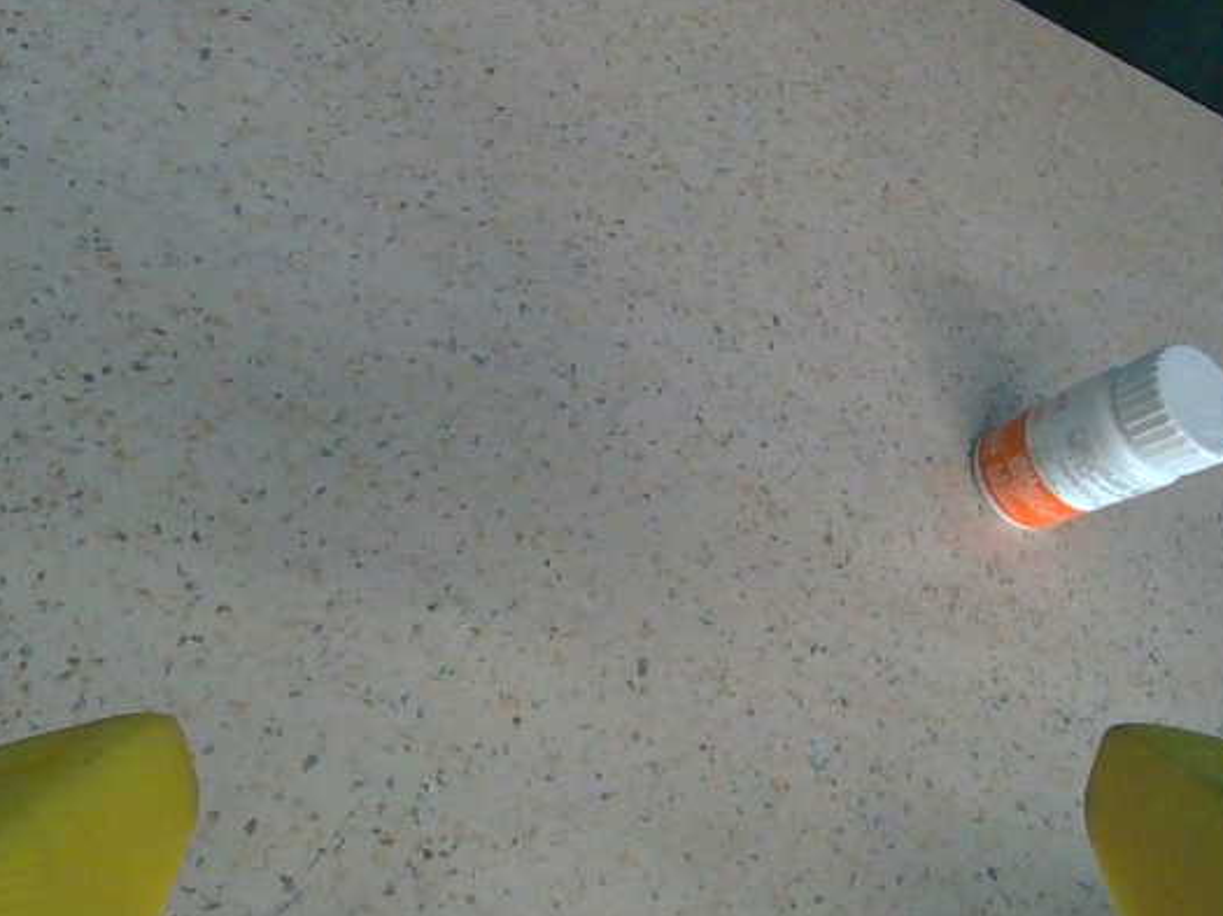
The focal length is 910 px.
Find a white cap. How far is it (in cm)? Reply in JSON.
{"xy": [1179, 413], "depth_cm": 28.3}
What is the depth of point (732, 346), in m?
0.328
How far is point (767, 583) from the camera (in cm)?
29.7
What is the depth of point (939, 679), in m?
0.310
